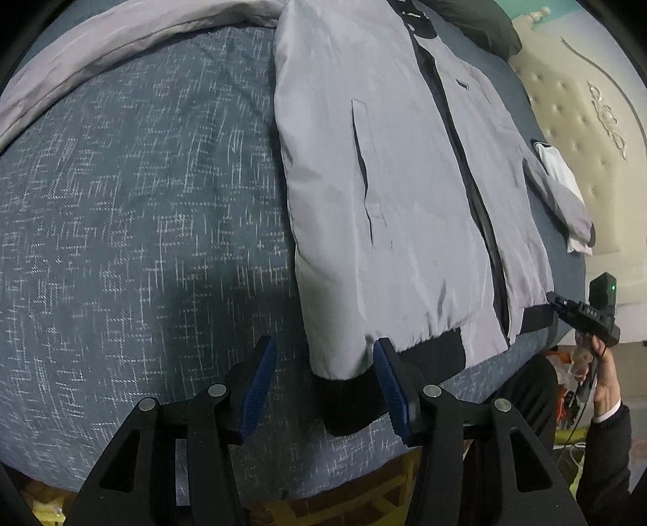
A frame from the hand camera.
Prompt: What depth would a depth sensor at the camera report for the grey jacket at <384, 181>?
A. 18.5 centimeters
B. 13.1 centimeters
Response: A

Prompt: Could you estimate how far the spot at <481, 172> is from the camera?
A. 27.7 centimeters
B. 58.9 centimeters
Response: A

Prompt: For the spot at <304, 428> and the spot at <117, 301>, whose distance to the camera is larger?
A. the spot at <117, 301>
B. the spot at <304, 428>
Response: B

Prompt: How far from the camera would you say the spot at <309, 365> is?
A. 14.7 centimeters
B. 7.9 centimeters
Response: A

